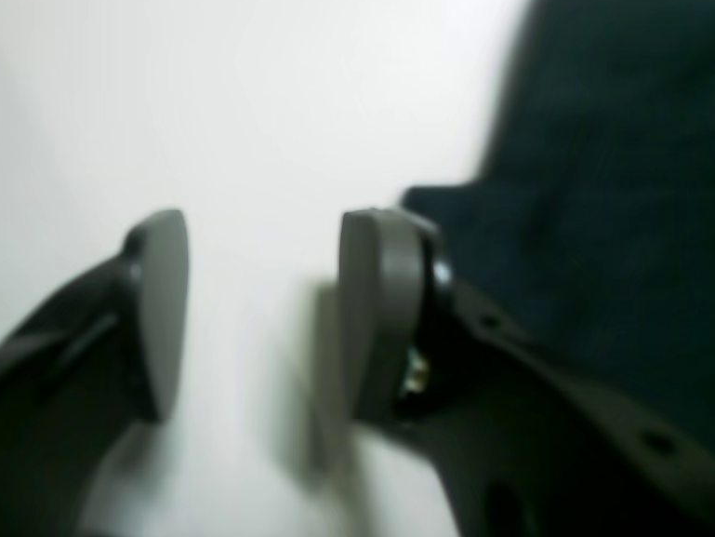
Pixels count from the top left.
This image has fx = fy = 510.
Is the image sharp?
No, the image is quite blurry throughout.
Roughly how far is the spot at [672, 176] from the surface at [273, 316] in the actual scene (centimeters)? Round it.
11
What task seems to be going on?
Possibly picking up or folding cloth
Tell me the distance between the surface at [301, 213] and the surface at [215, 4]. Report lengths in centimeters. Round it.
7
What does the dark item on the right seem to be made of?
It seems to be made of soft fabric.
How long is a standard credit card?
A standard credit card is about 8.6 centimetres long.
